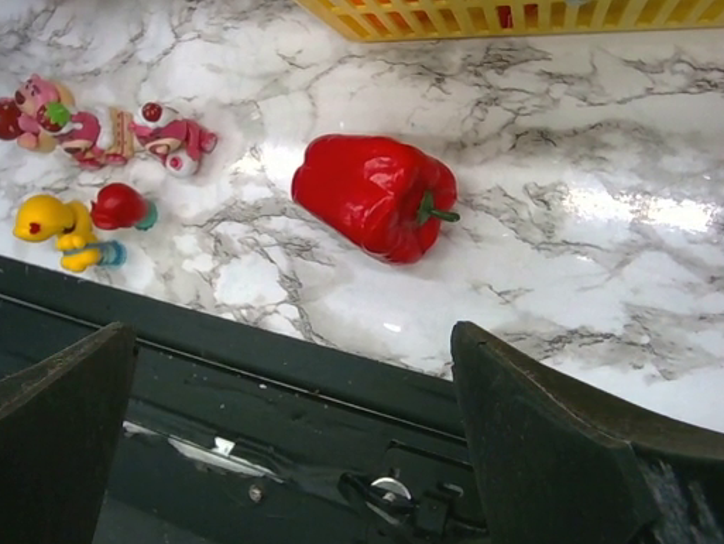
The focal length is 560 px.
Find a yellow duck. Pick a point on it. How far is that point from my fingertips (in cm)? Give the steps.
Where the fingertips would meet: pixel (290, 333), depth ≈ 14.9 cm
Yellow duck: pixel (44, 218), depth ≈ 41.4 cm
Forward = object depth − fingertip depth = 41.4 − 14.9 = 26.5 cm
Right of the fingertips ≈ -19.6 cm
Down from the fingertips ≈ -5.1 cm
Distance = √(forward² + right² + down²) = √(26.5² + (-19.6)² + (-5.1)²) = 33.4 cm
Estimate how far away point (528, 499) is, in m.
0.10
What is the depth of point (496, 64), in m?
0.35
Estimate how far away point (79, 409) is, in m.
0.11
